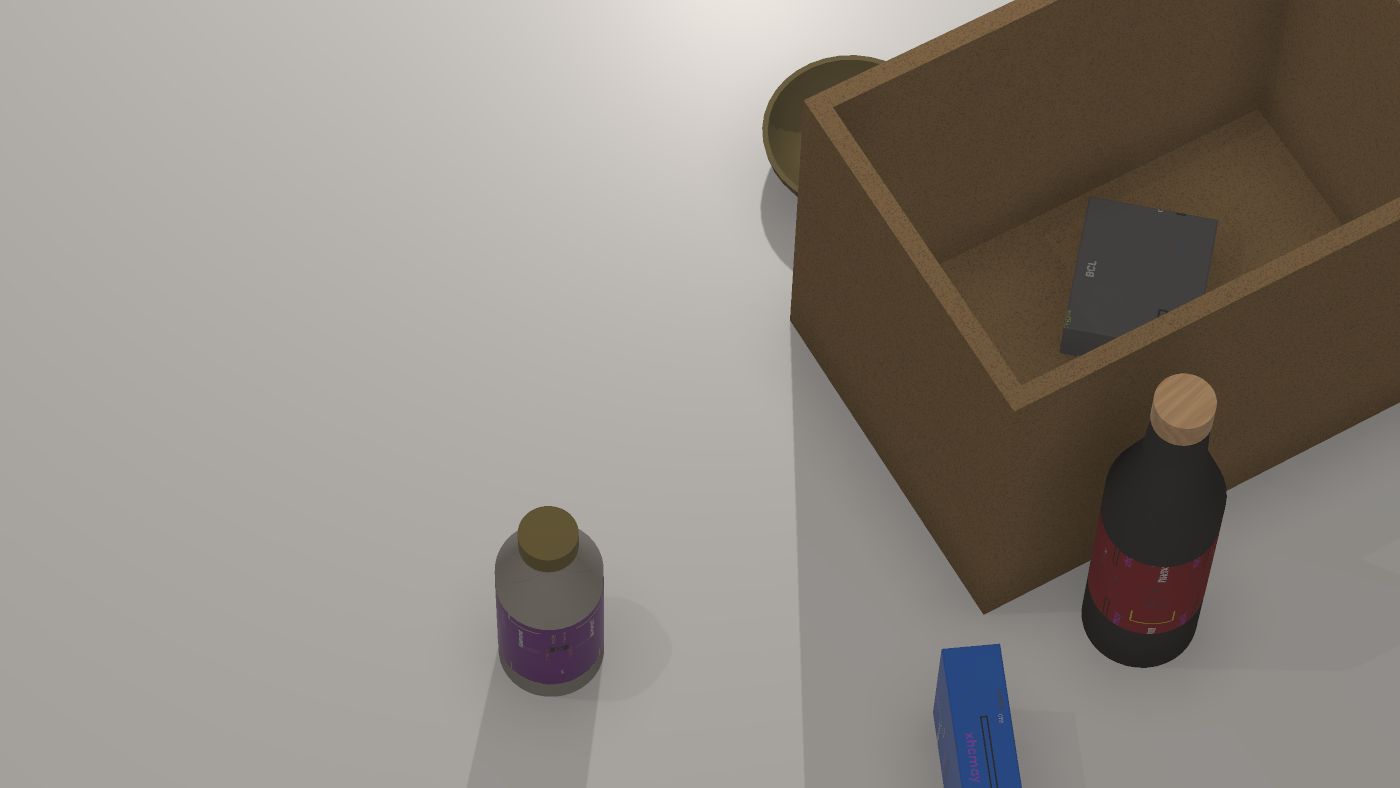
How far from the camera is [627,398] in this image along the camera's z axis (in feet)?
8.383

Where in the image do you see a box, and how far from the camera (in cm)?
[1133, 270], 256.0 cm

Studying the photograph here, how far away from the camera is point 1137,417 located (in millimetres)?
2389

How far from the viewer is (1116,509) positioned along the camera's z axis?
2.366m

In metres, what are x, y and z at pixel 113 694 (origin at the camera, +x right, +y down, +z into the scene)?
(-0.299, 0.153, 2.468)

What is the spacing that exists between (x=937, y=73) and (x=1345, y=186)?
0.287 metres

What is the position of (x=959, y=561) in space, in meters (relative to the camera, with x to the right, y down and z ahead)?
(0.134, 0.086, 2.494)

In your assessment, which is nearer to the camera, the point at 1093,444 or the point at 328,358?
the point at 1093,444

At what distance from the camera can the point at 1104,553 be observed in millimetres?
2407

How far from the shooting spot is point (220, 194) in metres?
2.612

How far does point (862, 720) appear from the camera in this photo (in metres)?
2.467

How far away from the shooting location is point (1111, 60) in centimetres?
250.3

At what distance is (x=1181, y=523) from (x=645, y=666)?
301 millimetres

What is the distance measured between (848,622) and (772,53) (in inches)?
13.76

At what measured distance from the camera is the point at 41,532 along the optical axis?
2.512 m

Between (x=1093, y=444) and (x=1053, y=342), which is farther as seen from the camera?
(x=1053, y=342)

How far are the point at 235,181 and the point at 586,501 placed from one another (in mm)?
273
